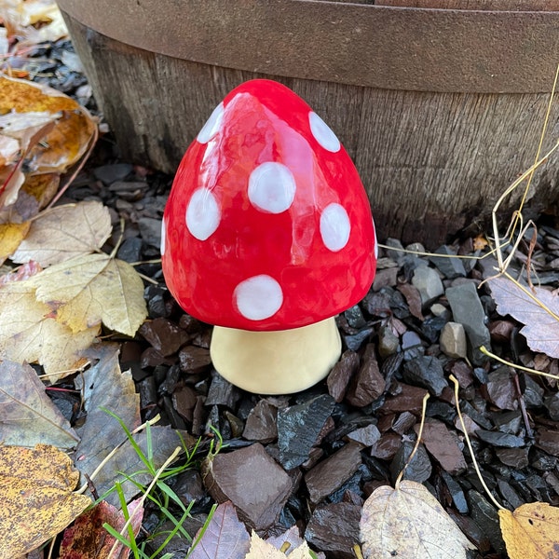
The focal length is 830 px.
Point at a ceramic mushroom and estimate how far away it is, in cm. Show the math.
Pixel: (267, 238)
Edges: (259, 79), (279, 392)
Size in pixels = √((279 − 259)² + (392 − 79)²) = 314 px
True size ≈ 16.4 cm
Distance from the camera = focal length × true size ÷ size in pixels = 830 × 16.4 ÷ 314 = 43.4 cm
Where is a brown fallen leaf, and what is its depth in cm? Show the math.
Pixel: (92, 293)
Edges: (27, 280), (144, 304)
Size in pixels = √((144 − 27)² + (304 − 280)²) = 119 px
True size ≈ 7.9 cm
Distance from the camera = focal length × true size ÷ size in pixels = 830 × 7.9 ÷ 119 = 55.1 cm
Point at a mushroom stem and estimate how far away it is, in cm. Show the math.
Pixel: (276, 357)
Edges: (212, 361), (340, 352)
Size in pixels = √((340 − 212)² + (361 − 352)²) = 128 px
True size ≈ 7.9 cm
Distance from the camera = focal length × true size ÷ size in pixels = 830 × 7.9 ÷ 128 = 51.2 cm
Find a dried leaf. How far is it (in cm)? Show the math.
Pixel: (107, 398)
Edges: (98, 489), (111, 344)
Size in pixels = √((111 − 98)² + (489 − 344)²) = 146 px
True size ≈ 8.7 cm
Distance from the camera = focal length × true size ÷ size in pixels = 830 × 8.7 ÷ 146 = 49.5 cm
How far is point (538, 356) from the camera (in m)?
0.530
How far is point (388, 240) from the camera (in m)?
0.614
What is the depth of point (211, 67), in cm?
55.8
